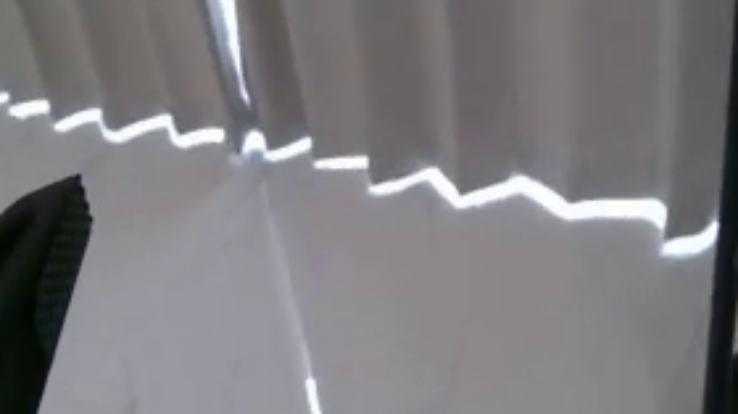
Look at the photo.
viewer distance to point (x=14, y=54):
2.06 m
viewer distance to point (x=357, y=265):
1.38 m
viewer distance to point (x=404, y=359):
1.17 m
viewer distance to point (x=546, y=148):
1.53 m
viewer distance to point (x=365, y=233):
1.46 m
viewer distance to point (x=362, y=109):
1.64 m
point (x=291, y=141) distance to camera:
1.77 m
